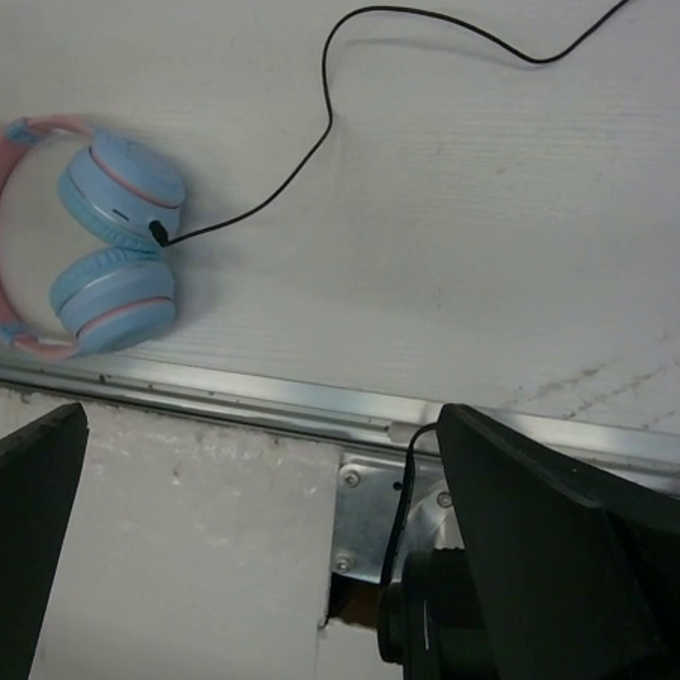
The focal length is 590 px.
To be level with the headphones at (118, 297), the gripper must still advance 186 mm.
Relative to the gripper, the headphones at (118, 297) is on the left.
